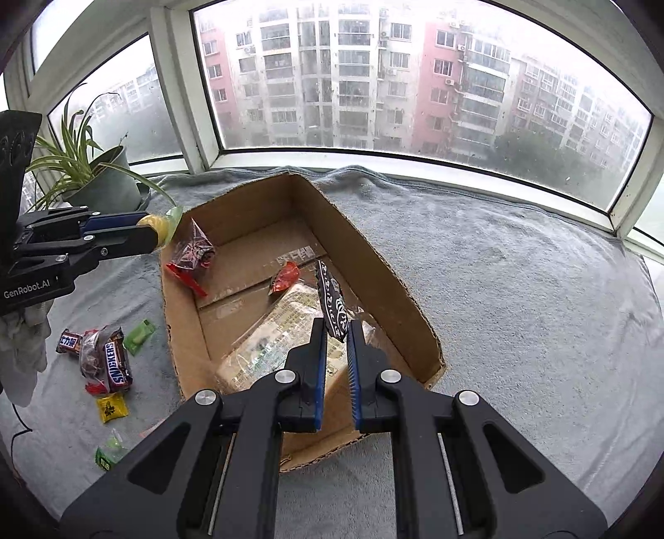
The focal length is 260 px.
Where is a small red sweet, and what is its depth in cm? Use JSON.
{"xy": [286, 276], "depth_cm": 22.3}
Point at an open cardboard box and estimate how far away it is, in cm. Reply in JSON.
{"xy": [374, 257], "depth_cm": 20.0}
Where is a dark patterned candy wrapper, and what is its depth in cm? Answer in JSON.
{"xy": [332, 305], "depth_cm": 13.8}
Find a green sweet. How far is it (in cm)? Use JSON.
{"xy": [139, 336], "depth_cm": 21.1}
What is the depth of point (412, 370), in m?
0.19
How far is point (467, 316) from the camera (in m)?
0.23
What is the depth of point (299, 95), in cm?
31.9
